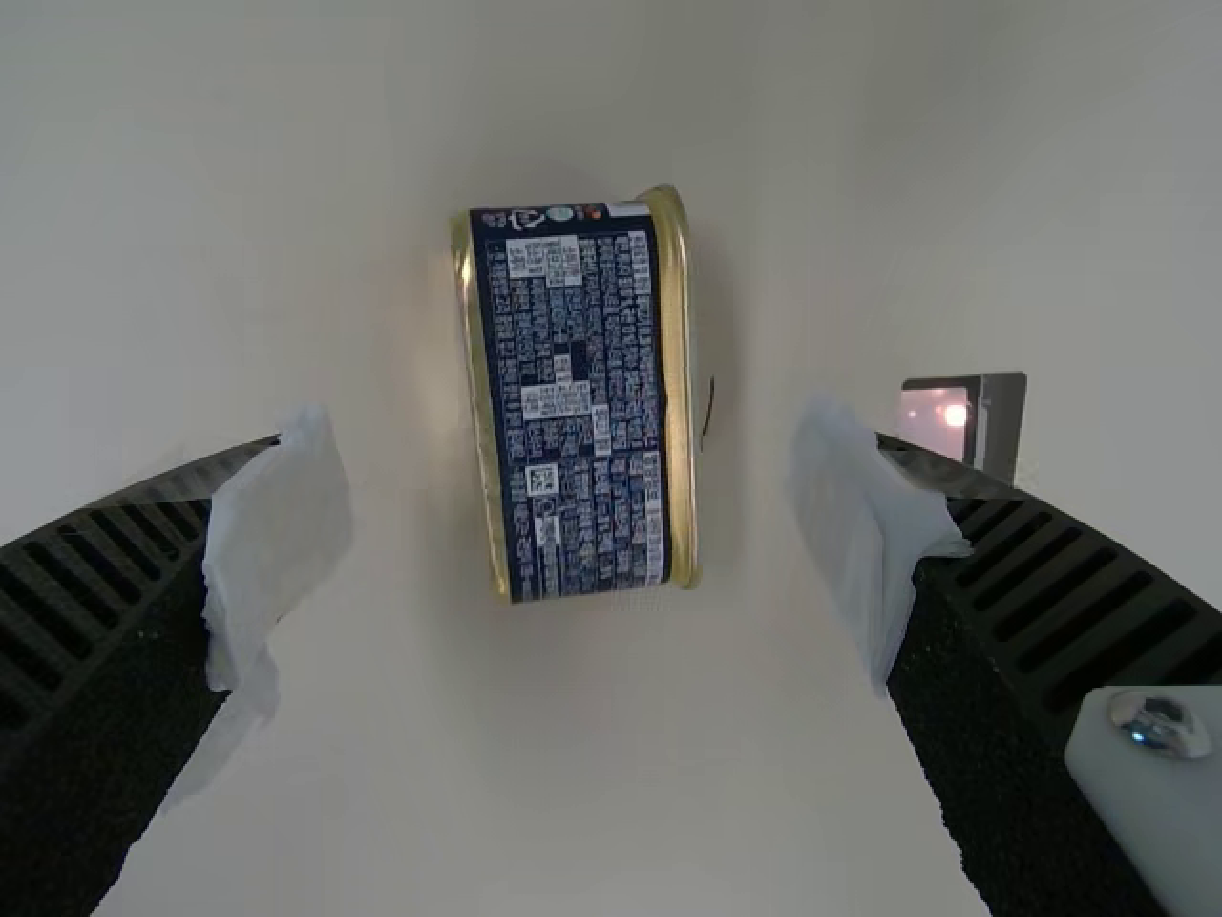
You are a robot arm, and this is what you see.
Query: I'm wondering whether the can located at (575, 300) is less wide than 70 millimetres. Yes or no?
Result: yes
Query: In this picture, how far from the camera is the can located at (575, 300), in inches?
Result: 6.6 inches
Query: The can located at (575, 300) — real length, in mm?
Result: 92 millimetres
